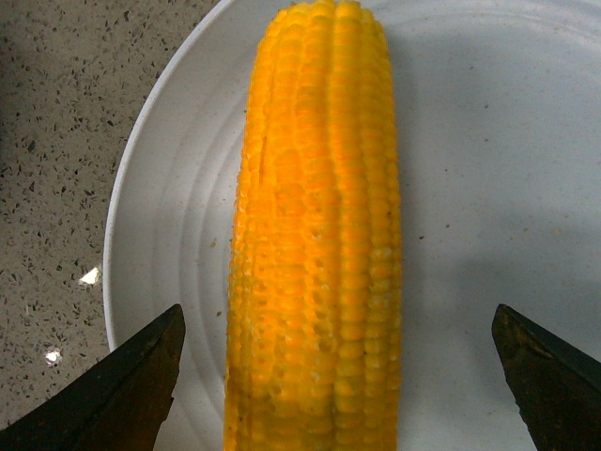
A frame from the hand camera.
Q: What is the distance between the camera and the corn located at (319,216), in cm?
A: 8.5 cm
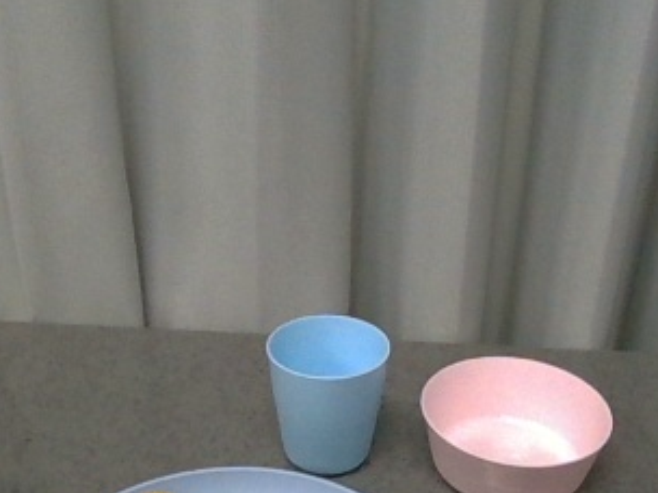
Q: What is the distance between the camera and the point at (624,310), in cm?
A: 73.2 cm
